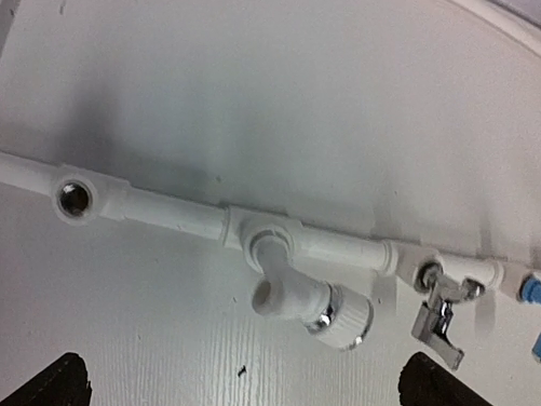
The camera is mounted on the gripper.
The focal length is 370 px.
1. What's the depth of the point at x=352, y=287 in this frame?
It's 13.3 in away.
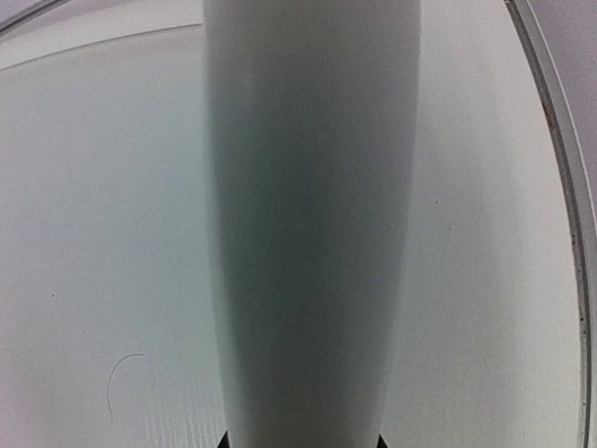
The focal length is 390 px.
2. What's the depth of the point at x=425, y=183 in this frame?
It's 7.5 in away.
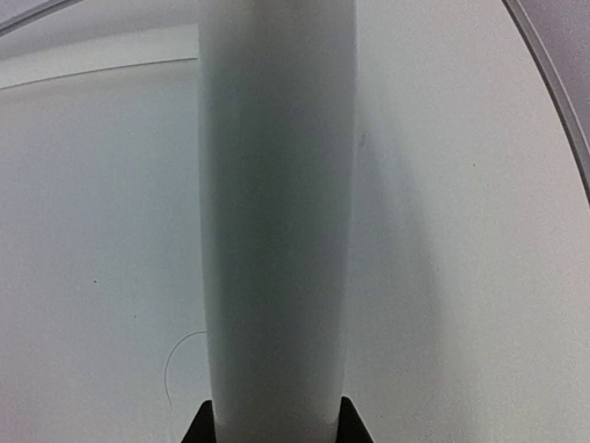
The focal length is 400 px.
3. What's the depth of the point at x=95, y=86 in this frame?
It's 10.3 in away.
